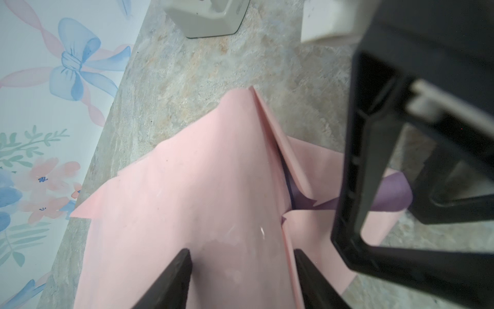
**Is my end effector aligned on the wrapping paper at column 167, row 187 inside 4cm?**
no

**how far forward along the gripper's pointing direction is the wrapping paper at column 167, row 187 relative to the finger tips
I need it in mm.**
42mm

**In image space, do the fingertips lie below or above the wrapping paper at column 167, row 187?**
below

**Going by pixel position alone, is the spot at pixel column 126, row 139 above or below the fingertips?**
above

